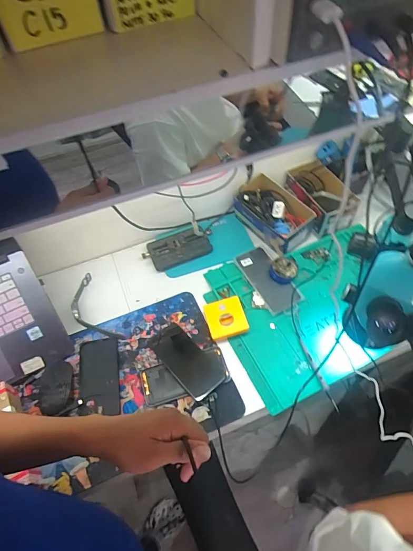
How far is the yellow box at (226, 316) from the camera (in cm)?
73.7
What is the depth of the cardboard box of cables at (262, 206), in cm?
84.4
